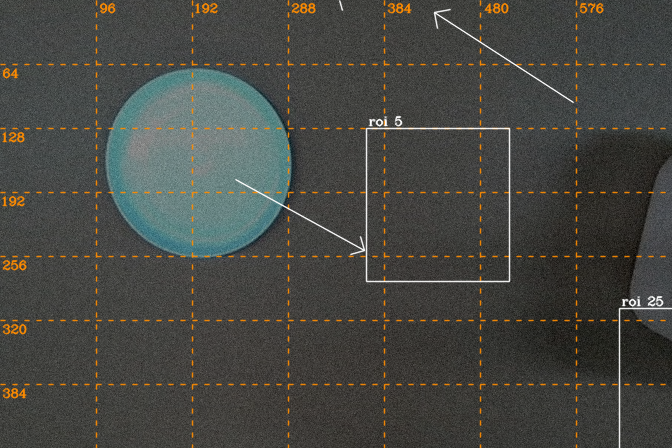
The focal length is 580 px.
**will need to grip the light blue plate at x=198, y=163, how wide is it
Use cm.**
18.8 cm

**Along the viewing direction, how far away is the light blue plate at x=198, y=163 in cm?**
58.2 cm

